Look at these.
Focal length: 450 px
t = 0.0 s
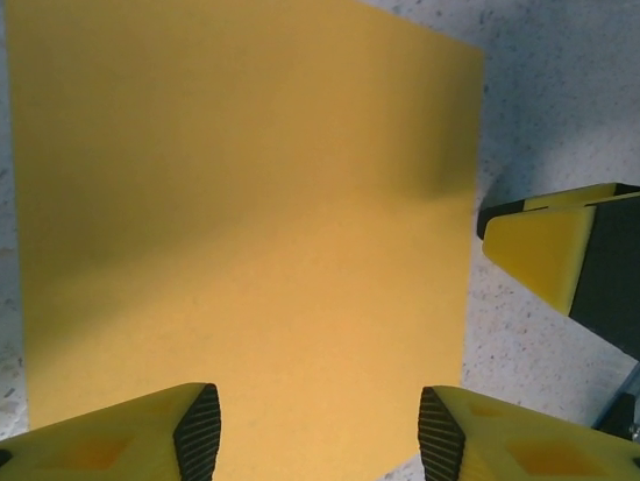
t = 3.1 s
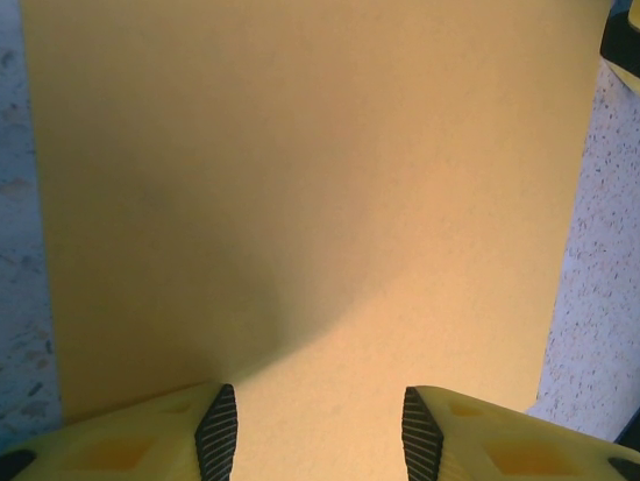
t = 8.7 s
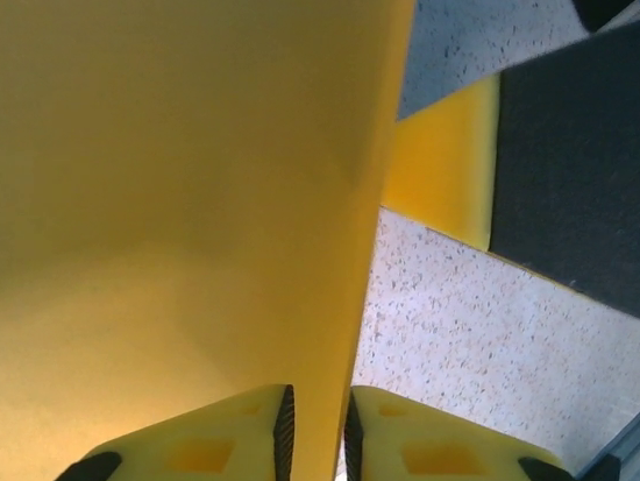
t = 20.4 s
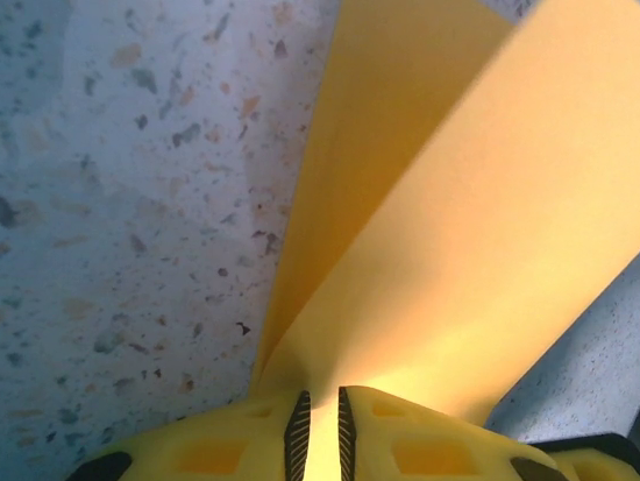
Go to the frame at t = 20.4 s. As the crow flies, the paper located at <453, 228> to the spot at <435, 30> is 41 mm.
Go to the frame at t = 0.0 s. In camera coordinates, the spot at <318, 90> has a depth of 149 mm.
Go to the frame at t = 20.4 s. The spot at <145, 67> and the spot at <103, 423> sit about 50 mm from each other.
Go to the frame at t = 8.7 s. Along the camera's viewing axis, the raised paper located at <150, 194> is 137 mm out.
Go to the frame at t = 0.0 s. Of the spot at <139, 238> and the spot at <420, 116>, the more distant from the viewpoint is the spot at <420, 116>.
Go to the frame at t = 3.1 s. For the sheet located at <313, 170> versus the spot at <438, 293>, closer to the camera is the sheet located at <313, 170>.
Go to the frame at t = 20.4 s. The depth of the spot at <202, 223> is 64 mm.
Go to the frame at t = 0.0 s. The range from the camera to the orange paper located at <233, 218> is 133 mm.
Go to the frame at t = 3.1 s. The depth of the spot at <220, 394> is 82 mm.
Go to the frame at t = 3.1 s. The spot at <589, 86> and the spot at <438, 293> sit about 106 mm from each other.
